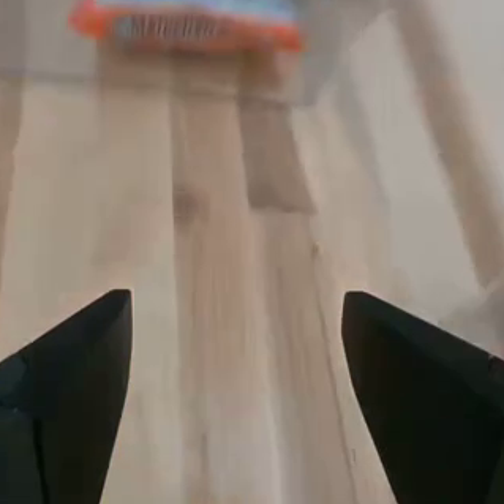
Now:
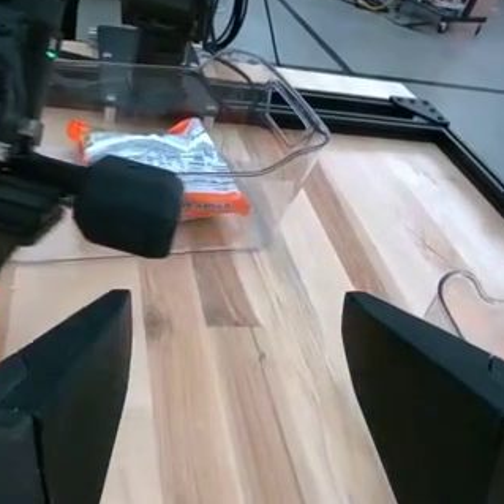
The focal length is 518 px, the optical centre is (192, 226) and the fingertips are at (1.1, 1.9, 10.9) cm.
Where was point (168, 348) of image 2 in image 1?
[200, 237]
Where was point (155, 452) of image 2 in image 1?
[177, 366]
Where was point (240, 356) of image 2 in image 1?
[288, 252]
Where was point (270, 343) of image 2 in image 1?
[327, 235]
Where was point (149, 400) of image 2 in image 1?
[174, 303]
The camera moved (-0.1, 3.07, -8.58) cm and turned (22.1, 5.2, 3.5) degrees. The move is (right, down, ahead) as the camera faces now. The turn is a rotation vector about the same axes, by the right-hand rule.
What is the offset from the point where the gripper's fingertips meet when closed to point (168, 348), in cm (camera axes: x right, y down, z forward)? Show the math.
Same point in image 1: (200, 237)
Lens distortion: small
Corrected for the turn = (200, 237) rotated by (-22.1, -5.2, -3.5) degrees = (158, 451)
Disparity in y = 451 − 348 = 103 px
Pixels from centre = 451 − 226 = 225 px
Depth = (focal length × move down − pixels from centre × move ahead) ÷ disparity = (518 × 3.07 − 225 × (-8.58)) ÷ 103 = (1590.26 − (-1930.5)) ÷ 103 = 3520.76 ÷ 103 = 34.2 cm
Right of the camera = (x − centre x) × depth ÷ focal length = (168 − 192) × 34.2 ÷ 518 = -1.6 cm
Down from the camera = (y − centre y) × depth ÷ focal length = (348 − 226) × 34.2 ÷ 518 = 8.1 cm
From the fingertips = (right, down, depth) − fingertips = (-1.6, 8.1, 34.2) − (1.1, 1.9, 10.9) = (-2.7, 6.2, 23.3) cm
Between the fingers? no
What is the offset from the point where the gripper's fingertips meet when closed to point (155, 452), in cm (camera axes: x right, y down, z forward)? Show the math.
Same point in image 1: (177, 366)
Lens distortion: small
Corrected for the turn = (177, 366) rotated by (-22.1, -5.2, -3.5) degrees = (138, 624)
Disparity in y = 624 − 452 = 172 px
Pixels from centre = 624 − 226 = 398 px
Depth = (focal length × move down − pixels from centre × move ahead) ÷ disparity = (518 × 3.07 − 398 × (-8.58)) ÷ 172 = (1590.26 − (-3414.84)) ÷ 172 = 5005.1 ÷ 172 = 29.1 cm
Right of the camera = (x − centre x) × depth ÷ focal length = (155 − 192) × 29.1 ÷ 518 = -2.1 cm
Down from the camera = (y − centre y) × depth ÷ focal length = (452 − 226) × 29.1 ÷ 518 = 12.7 cm
From the fingertips = (right, down, depth) − fingertips = (-2.1, 12.7, 29.1) − (1.1, 1.9, 10.9) = (-3.2, 10.8, 18.2) cm
Between the fingers? no
